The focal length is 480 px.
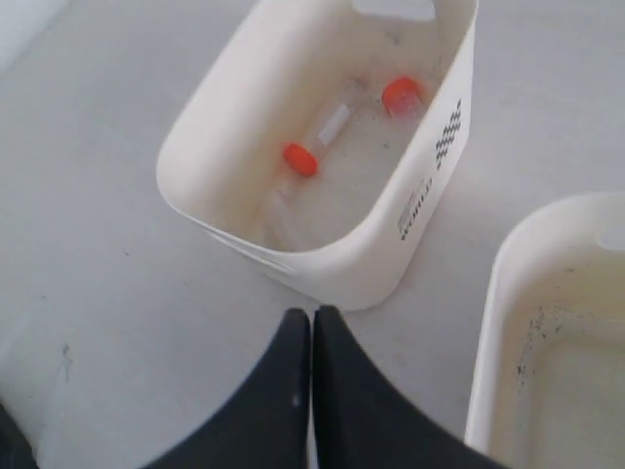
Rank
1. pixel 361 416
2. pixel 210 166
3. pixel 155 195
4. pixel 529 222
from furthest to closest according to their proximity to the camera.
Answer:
pixel 155 195
pixel 210 166
pixel 529 222
pixel 361 416

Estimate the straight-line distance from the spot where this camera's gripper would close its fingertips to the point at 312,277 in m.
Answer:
0.19

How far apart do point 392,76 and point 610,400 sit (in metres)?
0.32

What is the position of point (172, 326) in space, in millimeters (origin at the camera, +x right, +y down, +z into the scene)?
(-135, 111, 471)

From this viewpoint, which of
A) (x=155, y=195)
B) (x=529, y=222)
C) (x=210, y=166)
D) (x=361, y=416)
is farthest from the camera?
(x=155, y=195)

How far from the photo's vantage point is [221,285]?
0.48 m

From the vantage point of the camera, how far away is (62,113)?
2.270 feet

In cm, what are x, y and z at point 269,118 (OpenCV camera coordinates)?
(-3.8, -8.6, 43.5)

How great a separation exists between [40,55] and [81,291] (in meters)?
0.46

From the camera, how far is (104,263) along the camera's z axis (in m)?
0.54

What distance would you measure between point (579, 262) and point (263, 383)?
28.6 cm

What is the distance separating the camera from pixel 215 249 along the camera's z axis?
1.638ft

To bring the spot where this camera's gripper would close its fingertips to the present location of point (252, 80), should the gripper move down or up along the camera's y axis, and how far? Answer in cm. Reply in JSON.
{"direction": "up", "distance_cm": 14.3}

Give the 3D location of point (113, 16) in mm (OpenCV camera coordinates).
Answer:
(-312, -312, 769)

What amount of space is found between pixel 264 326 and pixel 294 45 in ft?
0.83

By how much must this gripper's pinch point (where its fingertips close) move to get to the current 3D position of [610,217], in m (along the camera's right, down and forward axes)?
(0.161, -0.030, 0.140)

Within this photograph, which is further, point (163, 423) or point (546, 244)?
point (163, 423)

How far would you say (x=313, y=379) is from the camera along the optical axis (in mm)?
99

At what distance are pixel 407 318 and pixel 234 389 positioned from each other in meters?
0.16

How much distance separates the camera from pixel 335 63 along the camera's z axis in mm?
468

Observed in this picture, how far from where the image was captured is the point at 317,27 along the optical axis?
43.1 cm

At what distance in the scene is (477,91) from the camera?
483mm

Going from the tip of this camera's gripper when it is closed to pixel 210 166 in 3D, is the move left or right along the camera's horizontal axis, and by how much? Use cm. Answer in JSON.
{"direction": "left", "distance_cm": 8.1}

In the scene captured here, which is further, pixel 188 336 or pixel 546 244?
pixel 188 336

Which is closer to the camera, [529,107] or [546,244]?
[546,244]

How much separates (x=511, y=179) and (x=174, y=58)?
0.48 m

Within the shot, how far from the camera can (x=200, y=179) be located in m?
0.38
